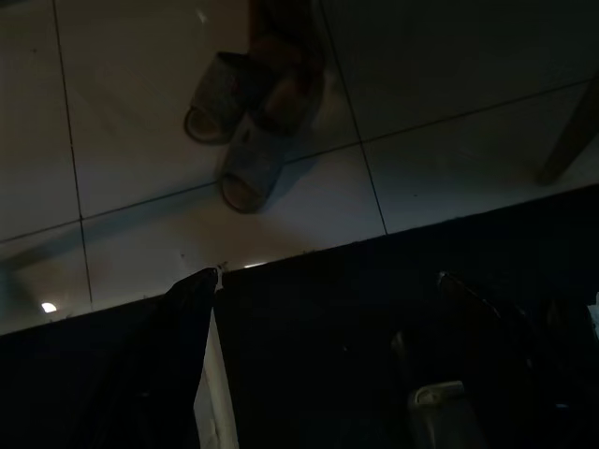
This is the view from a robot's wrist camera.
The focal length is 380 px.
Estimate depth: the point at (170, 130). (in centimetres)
It's about 70.4 centimetres away.
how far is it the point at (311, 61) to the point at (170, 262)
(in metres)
Around 0.437 metres.
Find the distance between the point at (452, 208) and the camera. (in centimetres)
It's about 63.1 centimetres away.
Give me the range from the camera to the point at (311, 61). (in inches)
Its depth is about 27.1 inches.
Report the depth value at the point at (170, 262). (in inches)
That's 26.1 inches.
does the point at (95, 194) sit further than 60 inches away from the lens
no
